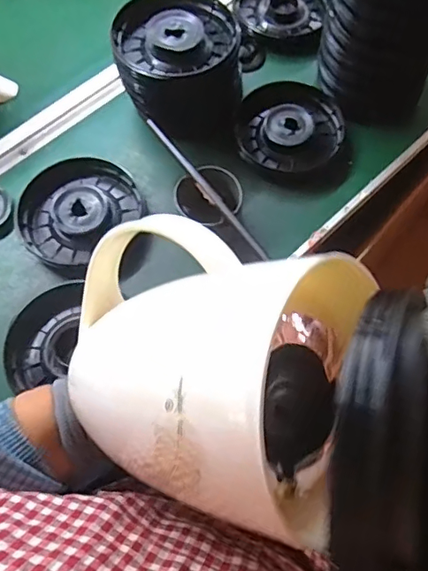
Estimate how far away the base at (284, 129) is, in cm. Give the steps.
Edges: (235, 129), (346, 129)
Real size ≈ 14.1 cm
Size in pixels = 346 - 235 = 111 px
Focal length ≈ 500 px
Distance from the camera = focal length × real size / size in pixels = 500 × 14.1 / 111 = 63.5 cm
